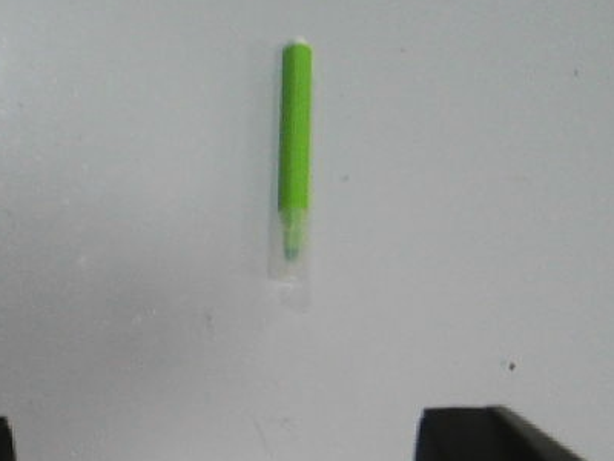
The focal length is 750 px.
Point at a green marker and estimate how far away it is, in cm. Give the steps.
Position in the image: (298, 54)
Endpoints: (291, 268), (298, 40)
Span in pixels = sqrt((298 - 291)**2 + (268 - 40)**2) = 228 px
Physical span ~ 11.8 cm
Distance = focal length * physical span / span in pixels = 750 * 11.8 / 228 = 38.8 cm
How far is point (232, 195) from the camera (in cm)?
38.2
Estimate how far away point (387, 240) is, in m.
0.382
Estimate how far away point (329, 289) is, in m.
0.373
